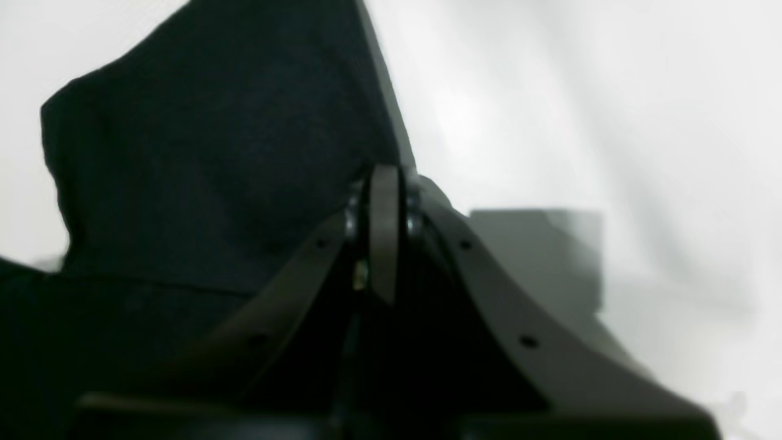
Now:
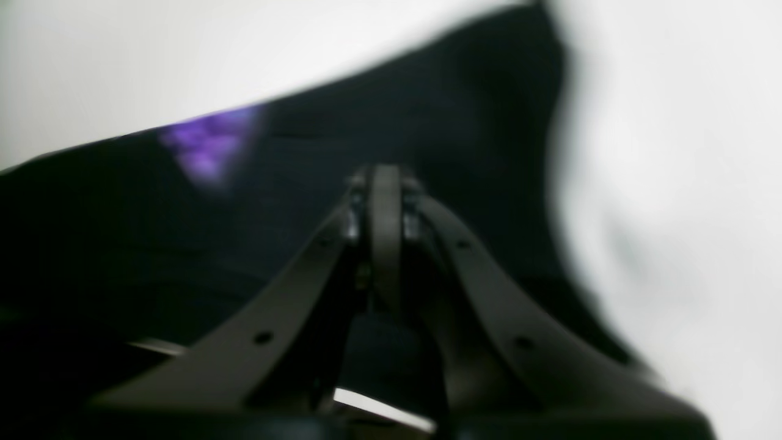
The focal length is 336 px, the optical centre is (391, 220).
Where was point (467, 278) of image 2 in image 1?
on the gripper
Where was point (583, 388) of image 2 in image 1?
on the gripper
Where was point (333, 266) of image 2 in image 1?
on the gripper
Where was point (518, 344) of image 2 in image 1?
on the gripper
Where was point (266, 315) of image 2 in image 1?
on the gripper
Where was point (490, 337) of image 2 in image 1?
on the gripper
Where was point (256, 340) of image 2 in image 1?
on the gripper
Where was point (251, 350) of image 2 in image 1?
on the gripper
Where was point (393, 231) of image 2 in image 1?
moved
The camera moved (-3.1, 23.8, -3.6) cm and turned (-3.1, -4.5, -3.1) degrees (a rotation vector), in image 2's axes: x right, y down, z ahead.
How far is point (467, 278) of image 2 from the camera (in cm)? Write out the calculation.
Match in image 1: it moves with the camera, so can't triangulate
Estimated depth ≈ 7.2 cm
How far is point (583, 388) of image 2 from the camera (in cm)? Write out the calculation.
Match in image 1: it moves with the camera, so can't triangulate
Estimated depth ≈ 4.9 cm
